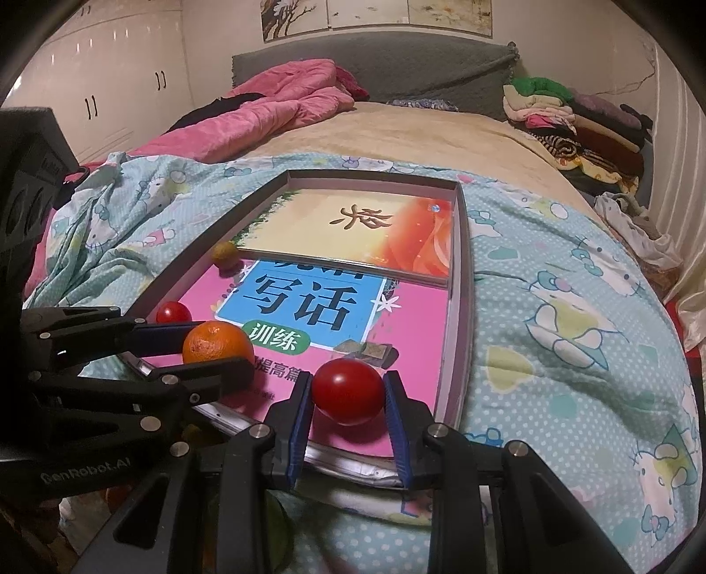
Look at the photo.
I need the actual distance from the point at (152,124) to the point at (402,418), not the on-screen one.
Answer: about 109.2 in
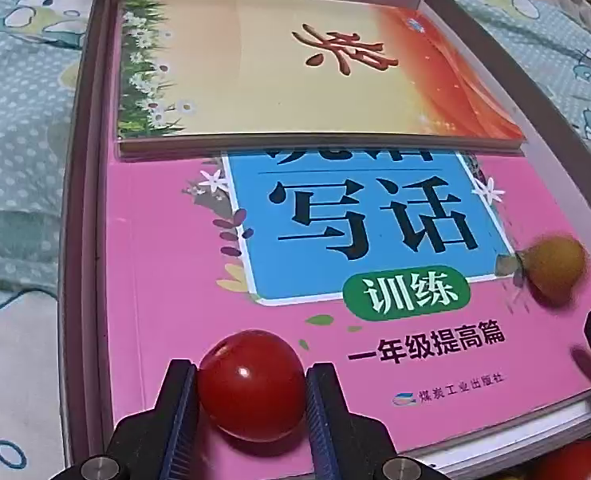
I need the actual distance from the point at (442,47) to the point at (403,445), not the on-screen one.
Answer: about 9.6 in
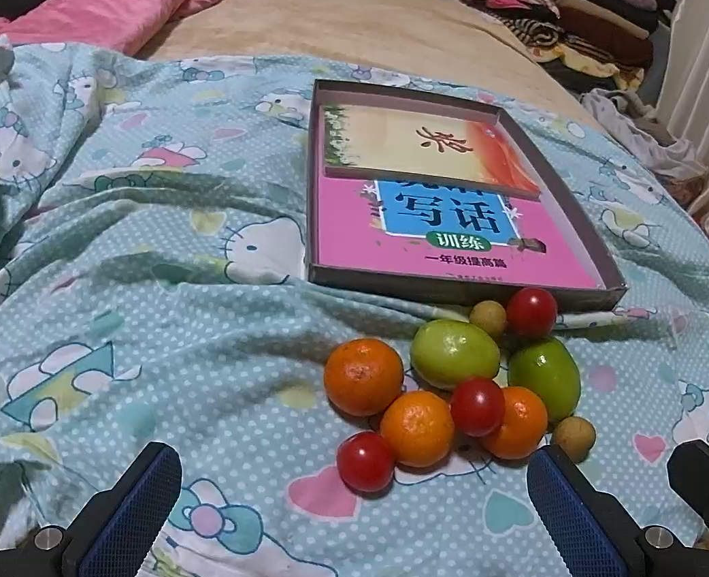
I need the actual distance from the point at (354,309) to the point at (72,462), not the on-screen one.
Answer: about 6.5 in
